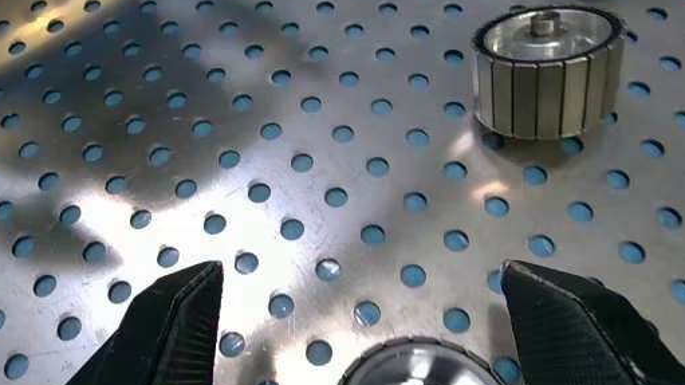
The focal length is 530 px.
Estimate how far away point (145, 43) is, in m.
0.181
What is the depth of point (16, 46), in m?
0.188
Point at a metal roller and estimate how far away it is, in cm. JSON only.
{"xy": [546, 67], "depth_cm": 12.3}
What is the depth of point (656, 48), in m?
0.161
